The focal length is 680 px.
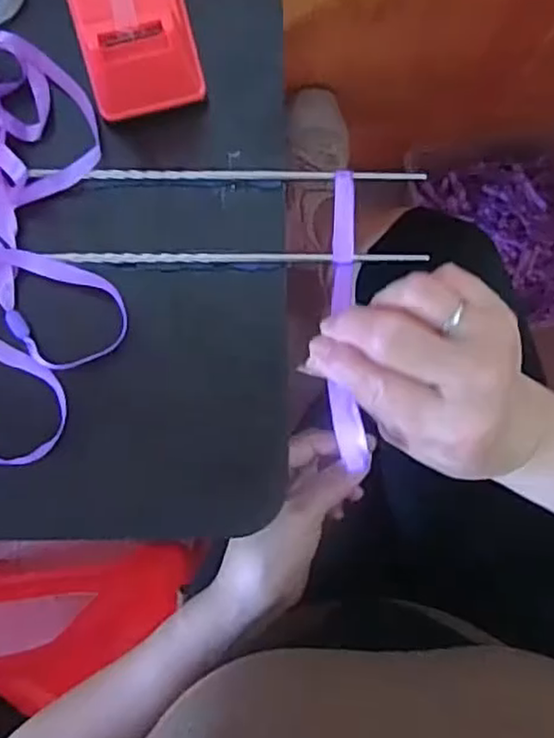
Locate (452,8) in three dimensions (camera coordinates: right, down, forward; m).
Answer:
(0.214, -0.438, 0.829)

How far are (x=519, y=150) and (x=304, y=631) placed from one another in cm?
87.2

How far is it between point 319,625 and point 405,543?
0.10 meters

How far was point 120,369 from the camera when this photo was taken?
380 mm

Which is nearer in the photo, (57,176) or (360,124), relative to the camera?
(57,176)

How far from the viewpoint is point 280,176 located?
39.6cm

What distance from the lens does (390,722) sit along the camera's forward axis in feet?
0.97

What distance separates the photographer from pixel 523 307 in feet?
3.47

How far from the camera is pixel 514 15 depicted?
2.615 feet

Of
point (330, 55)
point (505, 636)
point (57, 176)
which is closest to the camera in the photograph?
point (57, 176)

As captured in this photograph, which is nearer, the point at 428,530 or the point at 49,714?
the point at 49,714

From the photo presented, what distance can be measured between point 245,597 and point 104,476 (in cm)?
11.2

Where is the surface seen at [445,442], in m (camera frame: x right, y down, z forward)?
(0.072, 0.032, 0.293)

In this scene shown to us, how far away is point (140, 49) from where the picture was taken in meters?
0.34

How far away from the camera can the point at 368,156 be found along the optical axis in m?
1.10

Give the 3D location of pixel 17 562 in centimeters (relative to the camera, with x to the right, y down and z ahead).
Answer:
(-42.9, 31.9, 113.4)

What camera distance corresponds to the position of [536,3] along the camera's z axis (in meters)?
0.77

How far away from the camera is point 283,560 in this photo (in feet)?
1.34

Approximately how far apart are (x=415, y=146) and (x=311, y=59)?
210mm

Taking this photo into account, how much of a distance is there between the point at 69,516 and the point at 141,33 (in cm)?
25.7

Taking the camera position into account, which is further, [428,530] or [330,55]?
[330,55]

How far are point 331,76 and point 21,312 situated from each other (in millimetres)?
767

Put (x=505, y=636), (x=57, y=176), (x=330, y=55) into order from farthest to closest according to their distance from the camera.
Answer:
(x=330, y=55) > (x=505, y=636) > (x=57, y=176)
